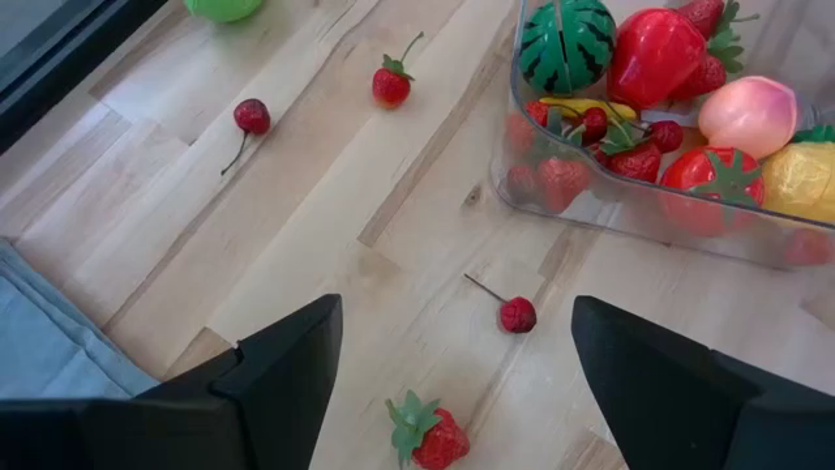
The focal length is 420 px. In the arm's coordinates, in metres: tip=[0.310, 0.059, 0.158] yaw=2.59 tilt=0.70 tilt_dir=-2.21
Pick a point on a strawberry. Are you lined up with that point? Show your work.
Strawberry: pixel (431, 441)
Spot straight below the gripper: (420, 357)
Gap right in the image ≈ 0.004 m
Gap up in the image ≈ -0.045 m
Image right, in the arm's axes = (cos(yaw), sin(yaw)) = (cos(2.59), sin(2.59)) = (-0.852, 0.524)
Image up, in the arm's axes = (-sin(yaw), cos(yaw)) = (-0.524, -0.852)
Move = gap right * image right + gap up * image up = 0.004 * (-0.852, 0.524) + (-0.045) * (-0.524, -0.852) = (0.020, 0.040) m
New position = tip + move = (0.310, 0.059) + (0.020, 0.040) = (0.330, 0.099) m
Distance to move = sqrt(0.020^2 + 0.040^2) = 0.045 m
Lined up (within 0.02 m)? 0.045 >= 0.02, so no
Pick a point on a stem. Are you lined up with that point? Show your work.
Stem: pixel (467, 276)
Spot straight below the gripper: (420, 357)
Gap right in the image ≈ 0.030 m
Gap up in the image ≈ 0.049 m
Image right, in the arm's axes = (cos(yaw), sin(yaw)) = (cos(2.59), sin(2.59)) = (-0.852, 0.524)
Image up, in the arm's axes = (-sin(yaw), cos(yaw)) = (-0.524, -0.852)
Move = gap right * image right + gap up * image up = 0.030 * (-0.852, 0.524) + 0.049 * (-0.524, -0.852) = (-0.051, -0.026) m
New position = tip + move = (0.310, 0.059) + (-0.051, -0.026) = (0.259, 0.033) m
Distance to move = sqrt((-0.051)^2 + (-0.026)^2) = 0.057 m
Lined up (within 0.02 m)? 0.057 >= 0.02, so no
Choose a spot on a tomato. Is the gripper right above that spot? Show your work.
Tomato: pixel (714, 171)
Spot straight below the gripper: (420, 357)
Gap right in the image ≈ 0.164 m
Gap up in the image ≈ 0.098 m
Image right, in the arm's axes = (cos(yaw), sin(yaw)) = (cos(2.59), sin(2.59)) = (-0.852, 0.524)
Image up, in the arm's axes = (-sin(yaw), cos(yaw)) = (-0.524, -0.852)
Move = gap right * image right + gap up * image up = 0.164 * (-0.852, 0.524) + 0.098 * (-0.524, -0.852) = (-0.191, 0.002) m
New position = tip + move = (0.310, 0.059) + (-0.191, 0.002) = (0.119, 0.061) m
Distance to move = sqrt((-0.191)^2 + 0.002^2) = 0.191 m
Lined up (within 0.02 m)? 0.191 >= 0.02, so no
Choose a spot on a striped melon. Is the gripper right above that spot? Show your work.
Striped melon: pixel (564, 52)
Spot straight below the gripper: (420, 357)
Gap right in the image ≈ 0.083 m
Gap up in the image ≈ 0.172 m
Image right, in the arm's axes = (cos(yaw), sin(yaw)) = (cos(2.59), sin(2.59)) = (-0.852, 0.524)
Image up, in the arm's axes = (-sin(yaw), cos(yaw)) = (-0.524, -0.852)
Move = gap right * image right + gap up * image up = 0.083 * (-0.852, 0.524) + 0.172 * (-0.524, -0.852) = (-0.161, -0.103) m
New position = tip + move = (0.310, 0.059) + (-0.161, -0.103) = (0.149, -0.044) m
Distance to move = sqrt((-0.161)^2 + (-0.103)^2) = 0.191 m
Lined up (within 0.02 m)? 0.191 >= 0.02, so no
